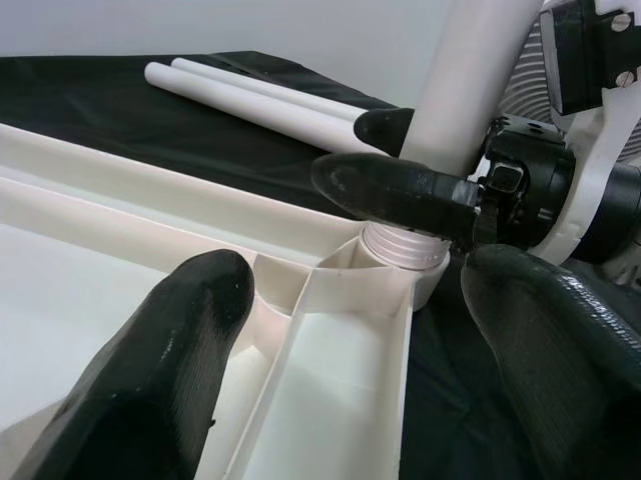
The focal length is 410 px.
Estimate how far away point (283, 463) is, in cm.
15.3
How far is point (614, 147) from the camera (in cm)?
13.8
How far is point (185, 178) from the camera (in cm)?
23.2
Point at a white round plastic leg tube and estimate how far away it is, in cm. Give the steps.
Location: (328, 132)
Edges: (259, 124), (267, 96)
Span in pixels = √((267 - 259)² + (124 - 96)²) = 29 px
True span ≈ 2.6 cm
Distance from the camera = focal length · true span / span in pixels = 410 · 2.6 / 29 = 36.8 cm
